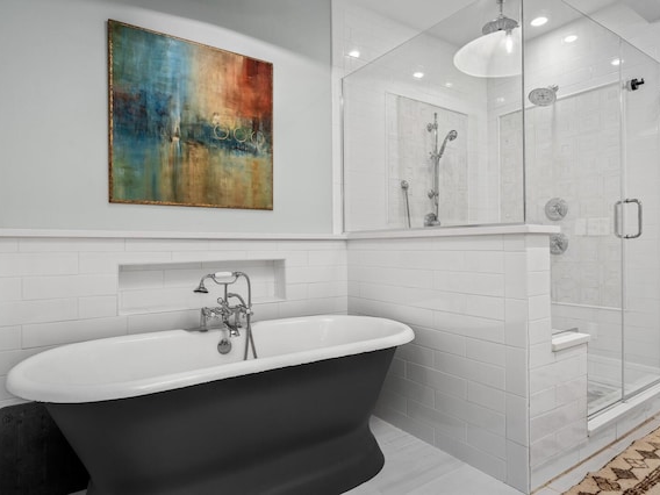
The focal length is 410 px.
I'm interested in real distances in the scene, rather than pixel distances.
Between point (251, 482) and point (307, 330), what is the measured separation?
862mm

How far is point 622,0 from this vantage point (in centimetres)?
287

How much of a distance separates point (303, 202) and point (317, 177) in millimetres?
212

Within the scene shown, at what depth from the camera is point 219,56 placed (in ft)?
7.80

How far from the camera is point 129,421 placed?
1331mm

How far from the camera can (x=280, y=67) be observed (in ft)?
8.63

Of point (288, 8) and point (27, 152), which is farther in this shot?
point (288, 8)

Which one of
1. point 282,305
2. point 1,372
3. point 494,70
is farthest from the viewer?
point 282,305

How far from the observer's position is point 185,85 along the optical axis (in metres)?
2.27

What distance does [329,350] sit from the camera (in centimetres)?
170

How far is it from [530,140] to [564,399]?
50.5 inches

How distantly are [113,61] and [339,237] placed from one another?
5.35 ft

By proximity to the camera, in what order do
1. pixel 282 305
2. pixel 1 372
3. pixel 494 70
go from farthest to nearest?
pixel 282 305
pixel 494 70
pixel 1 372

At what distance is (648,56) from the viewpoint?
2844mm

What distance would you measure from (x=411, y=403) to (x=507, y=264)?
38.8 inches

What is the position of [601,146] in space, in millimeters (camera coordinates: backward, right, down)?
(-2624, 1727, -640)

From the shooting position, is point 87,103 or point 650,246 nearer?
point 87,103

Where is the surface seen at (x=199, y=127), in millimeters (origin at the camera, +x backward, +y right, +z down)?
(-2308, -735, -675)

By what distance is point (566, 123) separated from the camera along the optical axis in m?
2.57

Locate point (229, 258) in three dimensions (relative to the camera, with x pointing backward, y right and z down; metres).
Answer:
(-2.37, -0.58, 0.06)

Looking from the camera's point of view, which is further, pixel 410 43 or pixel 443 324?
pixel 410 43

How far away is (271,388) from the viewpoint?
1.60 metres

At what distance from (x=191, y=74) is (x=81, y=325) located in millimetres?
1433
